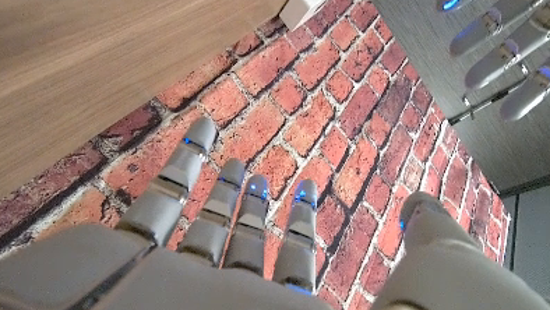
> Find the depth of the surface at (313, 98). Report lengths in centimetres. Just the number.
65.8
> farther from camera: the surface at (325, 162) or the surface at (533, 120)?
surface at (533, 120)
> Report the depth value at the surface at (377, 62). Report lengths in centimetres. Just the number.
83.4
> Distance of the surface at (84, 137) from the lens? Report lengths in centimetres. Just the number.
37.9
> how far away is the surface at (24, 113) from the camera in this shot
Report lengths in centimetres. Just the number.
26.0
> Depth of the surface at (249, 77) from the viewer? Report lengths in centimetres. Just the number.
59.0
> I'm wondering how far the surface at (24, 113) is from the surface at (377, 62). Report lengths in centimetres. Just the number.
76.5
